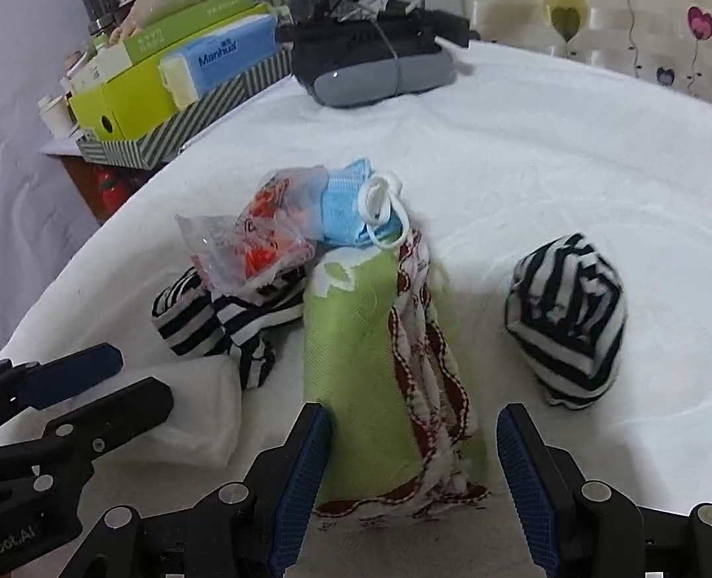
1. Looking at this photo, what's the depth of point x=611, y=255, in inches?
Depth: 6.7 inches.
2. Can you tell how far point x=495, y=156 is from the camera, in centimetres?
It's roughly 23.9 centimetres from the lens.
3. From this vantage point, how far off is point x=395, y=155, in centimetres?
25.8 centimetres from the camera.
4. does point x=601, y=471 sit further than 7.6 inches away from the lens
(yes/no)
No
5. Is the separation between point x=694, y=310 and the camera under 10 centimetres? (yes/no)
No
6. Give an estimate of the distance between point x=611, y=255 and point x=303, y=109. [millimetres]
About 284 millimetres.
